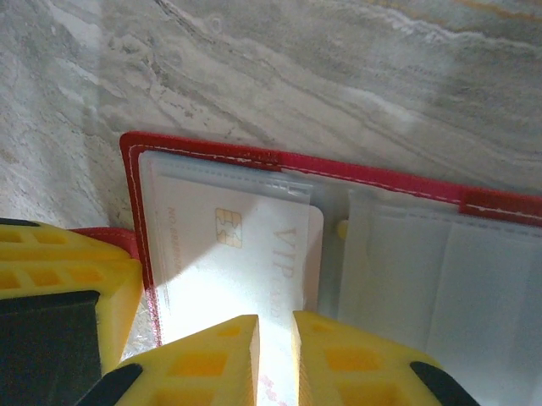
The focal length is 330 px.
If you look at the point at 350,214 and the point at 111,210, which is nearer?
the point at 350,214

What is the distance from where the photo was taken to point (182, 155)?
0.101 m

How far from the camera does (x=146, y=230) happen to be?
11.5cm

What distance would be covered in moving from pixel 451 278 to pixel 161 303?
0.325 ft

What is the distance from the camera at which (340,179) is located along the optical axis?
0.263 ft

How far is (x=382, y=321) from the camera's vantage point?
8.4cm

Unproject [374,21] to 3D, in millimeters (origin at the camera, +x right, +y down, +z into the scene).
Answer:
(21, -37, 67)

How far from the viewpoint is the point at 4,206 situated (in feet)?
0.583

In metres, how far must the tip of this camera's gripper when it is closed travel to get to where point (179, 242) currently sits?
0.041

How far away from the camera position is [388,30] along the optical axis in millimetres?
67

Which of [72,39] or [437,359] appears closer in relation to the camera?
[437,359]

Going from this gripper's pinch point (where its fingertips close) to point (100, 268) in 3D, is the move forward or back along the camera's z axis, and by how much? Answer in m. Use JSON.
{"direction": "forward", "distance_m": 0.018}

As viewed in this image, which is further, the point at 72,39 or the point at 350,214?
the point at 72,39

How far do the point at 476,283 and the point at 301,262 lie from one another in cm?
4.0

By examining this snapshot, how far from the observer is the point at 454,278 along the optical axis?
7.3 centimetres

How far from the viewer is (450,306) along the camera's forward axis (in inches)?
2.97

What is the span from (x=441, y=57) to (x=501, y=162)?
2.4 cm

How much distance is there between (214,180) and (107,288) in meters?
0.048

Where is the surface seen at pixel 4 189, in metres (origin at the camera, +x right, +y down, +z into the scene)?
(-0.139, -0.008, 0.170)

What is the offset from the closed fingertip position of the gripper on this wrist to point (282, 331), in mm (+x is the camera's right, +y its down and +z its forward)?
(2, 3, 5)

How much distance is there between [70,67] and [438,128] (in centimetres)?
11.8

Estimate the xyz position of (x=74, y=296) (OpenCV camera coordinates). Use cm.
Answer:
(-5.5, 2.6, 9.2)

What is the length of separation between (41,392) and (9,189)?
0.122 m

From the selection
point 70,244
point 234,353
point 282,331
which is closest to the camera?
point 234,353

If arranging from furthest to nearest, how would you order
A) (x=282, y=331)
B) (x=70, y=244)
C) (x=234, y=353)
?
(x=70, y=244), (x=282, y=331), (x=234, y=353)

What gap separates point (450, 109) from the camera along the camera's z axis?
2.62 inches

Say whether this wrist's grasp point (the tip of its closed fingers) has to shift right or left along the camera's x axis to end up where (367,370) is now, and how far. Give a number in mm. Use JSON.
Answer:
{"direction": "right", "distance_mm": 19}
